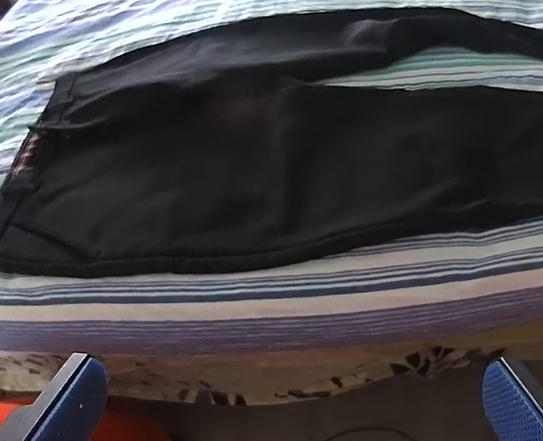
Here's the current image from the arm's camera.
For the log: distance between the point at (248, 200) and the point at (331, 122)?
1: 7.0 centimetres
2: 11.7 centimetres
2

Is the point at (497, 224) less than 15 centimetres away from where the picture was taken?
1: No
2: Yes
1

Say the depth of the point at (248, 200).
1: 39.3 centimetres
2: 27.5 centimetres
1

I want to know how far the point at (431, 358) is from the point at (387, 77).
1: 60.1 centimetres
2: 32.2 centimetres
2

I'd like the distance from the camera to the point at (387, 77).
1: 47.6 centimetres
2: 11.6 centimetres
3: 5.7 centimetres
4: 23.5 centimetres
1

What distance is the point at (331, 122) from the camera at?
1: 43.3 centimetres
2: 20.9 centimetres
1

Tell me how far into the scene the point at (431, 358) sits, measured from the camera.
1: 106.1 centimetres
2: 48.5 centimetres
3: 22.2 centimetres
2

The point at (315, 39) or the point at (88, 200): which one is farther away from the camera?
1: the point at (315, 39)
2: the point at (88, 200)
1

